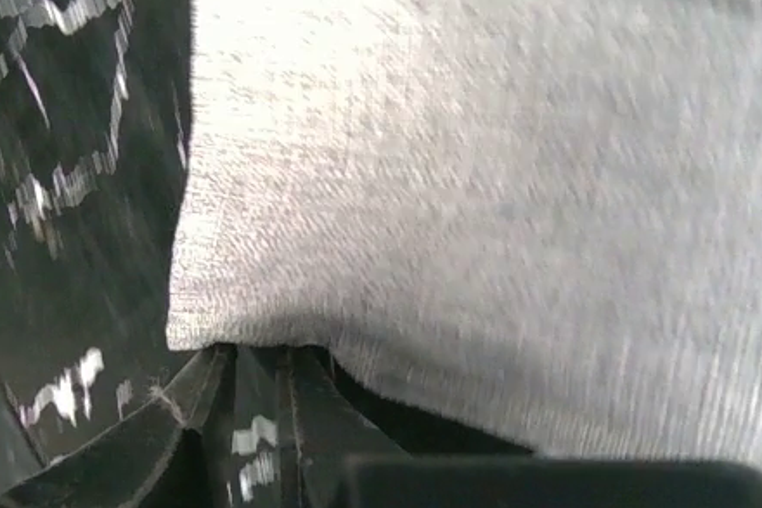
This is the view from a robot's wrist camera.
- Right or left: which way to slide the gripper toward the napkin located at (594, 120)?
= right
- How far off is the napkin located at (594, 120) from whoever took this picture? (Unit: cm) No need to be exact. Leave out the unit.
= 11
